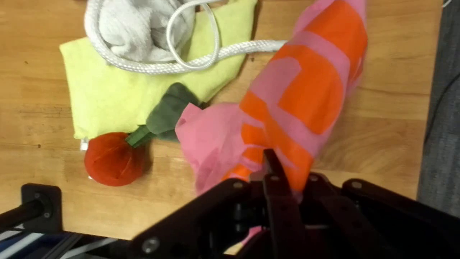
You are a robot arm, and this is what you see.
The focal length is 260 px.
Q1. Edge to edge, how wide is the round red plush?
A1. 10.1 centimetres

Q2. Checking: how far is the round red plush from my camera right now?
A2. 35.9 centimetres

